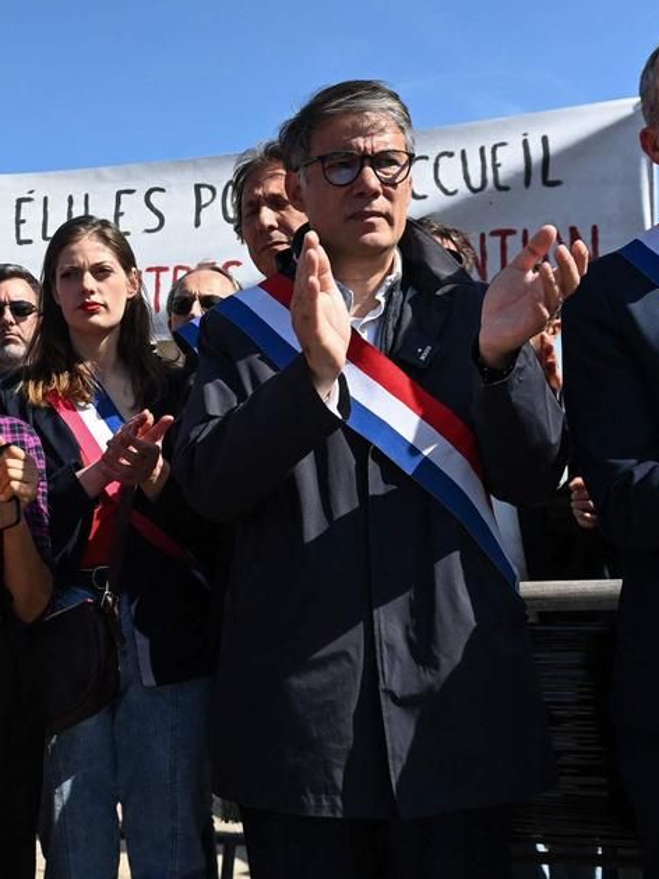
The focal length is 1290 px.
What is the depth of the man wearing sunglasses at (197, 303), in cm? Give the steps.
Edges: (166, 326), (230, 275)
Real span ≈ 30.8 cm
Span in pixels = √((230 - 166)² + (326 - 275)²) = 82 px
Depth = focal length × real span / span in pixels = 1290 × 30.8 / 82 = 484.5 cm
